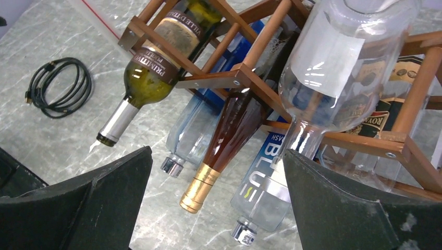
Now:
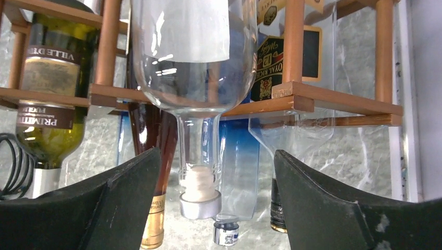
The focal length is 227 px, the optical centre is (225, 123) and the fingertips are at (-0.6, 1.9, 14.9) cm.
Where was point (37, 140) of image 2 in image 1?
[139, 79]
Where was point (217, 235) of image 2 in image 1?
[238, 230]
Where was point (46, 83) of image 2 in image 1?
[173, 42]
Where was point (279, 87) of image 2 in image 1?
[390, 133]
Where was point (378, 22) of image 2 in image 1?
out of view
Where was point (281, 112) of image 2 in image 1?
[381, 151]
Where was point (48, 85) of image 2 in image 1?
[174, 44]
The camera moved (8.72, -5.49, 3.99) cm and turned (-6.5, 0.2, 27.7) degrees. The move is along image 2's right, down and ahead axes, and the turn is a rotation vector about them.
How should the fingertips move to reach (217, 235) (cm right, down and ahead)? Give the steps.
In image 1: (238, 230)
Lens distortion: small
Without the rotation = (238, 230) rotated by (6.5, -0.2, -27.7) degrees = (277, 184)
Parallax in x = 277 - 217 = 60 px
Pixels from centre = 277 - 225 = 52 px
Depth = (focal length * move right - pixels from centre * move ahead) / parallax = (227 * 8.72 - 52 * 3.99) / 60 = (1979.44 - 207.48) / 60 = 1771.96 / 60 = 29.5 cm
Right of the camera = (x - centre x) * depth / focal length = (217 - 225) * 29.5 / 227 = -1.0 cm
Down from the camera = (y - centre y) * depth / focal length = (235 - 123) * 29.5 / 227 = 14.6 cm
From the fingertips = (right, down, depth) - fingertips = (-1.0, 14.6, 29.5) - (-0.6, 1.9, 14.9) = (-0.4, 12.7, 14.6) cm
Between the fingers? no
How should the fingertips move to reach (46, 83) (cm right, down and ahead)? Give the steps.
In image 1: (173, 42)
Lens distortion: small
Without the rotation = (173, 42) rotated by (6.5, -0.2, -27.7) degrees = (131, 48)
Parallax in x = 131 - 46 = 85 px
Pixels from centre = 131 - 225 = -94 px
Depth = (focal length * move right - pixels from centre * move ahead) / parallax = (227 * 8.72 - (-94) * 3.99) / 85 = (1979.44 - (-375.06)) / 85 = 2354.5 / 85 = 27.7 cm
Right of the camera ~ -22.1 cm
Down from the camera ~ -5.1 cm
From the fingertips = (right, down, depth) - fingertips = (-22.1, -5.1, 27.7) - (-0.6, 1.9, 14.9) = (-21.5, -7.0, 12.8) cm
Between the fingers? no
